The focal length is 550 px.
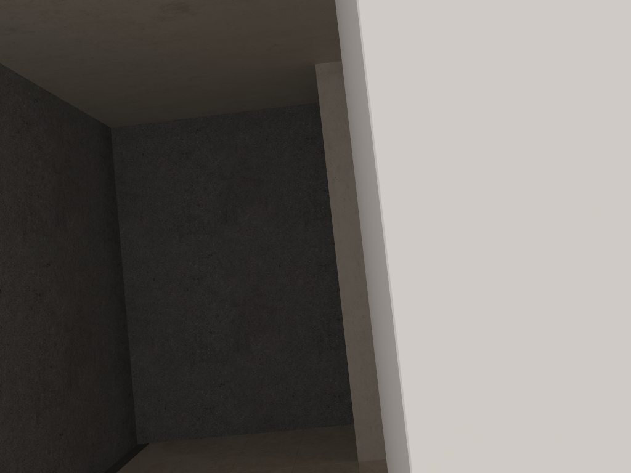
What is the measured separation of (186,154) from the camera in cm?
433

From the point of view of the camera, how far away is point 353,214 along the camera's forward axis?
135 inches

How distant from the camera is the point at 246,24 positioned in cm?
284

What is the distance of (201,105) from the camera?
4.05m

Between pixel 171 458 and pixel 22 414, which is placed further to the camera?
pixel 171 458

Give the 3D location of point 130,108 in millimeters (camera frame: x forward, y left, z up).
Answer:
(3955, 1336, 930)

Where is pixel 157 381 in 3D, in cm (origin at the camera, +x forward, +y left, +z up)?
(425, 123, -113)

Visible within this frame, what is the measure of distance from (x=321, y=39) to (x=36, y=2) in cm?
146

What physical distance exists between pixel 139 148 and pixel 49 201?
45.2 inches

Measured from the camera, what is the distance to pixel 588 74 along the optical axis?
43 centimetres

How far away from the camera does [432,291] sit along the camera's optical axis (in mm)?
432

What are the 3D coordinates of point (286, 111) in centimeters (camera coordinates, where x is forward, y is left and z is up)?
(430, 23, 99)

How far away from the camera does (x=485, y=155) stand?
436 mm

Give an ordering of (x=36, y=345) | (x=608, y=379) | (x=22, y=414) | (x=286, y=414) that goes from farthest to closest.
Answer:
(x=286, y=414)
(x=36, y=345)
(x=22, y=414)
(x=608, y=379)

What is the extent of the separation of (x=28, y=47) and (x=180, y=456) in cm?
275

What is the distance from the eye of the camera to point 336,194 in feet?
11.3

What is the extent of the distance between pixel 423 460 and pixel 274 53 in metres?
3.12

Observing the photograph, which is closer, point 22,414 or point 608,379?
point 608,379

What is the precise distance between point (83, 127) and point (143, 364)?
1837 mm

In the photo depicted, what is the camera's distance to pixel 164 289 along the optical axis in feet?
14.0

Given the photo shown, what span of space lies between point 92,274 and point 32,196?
0.81 metres

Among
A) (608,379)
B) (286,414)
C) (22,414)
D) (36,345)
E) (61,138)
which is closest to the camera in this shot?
(608,379)

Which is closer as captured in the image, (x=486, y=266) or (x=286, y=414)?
(x=486, y=266)
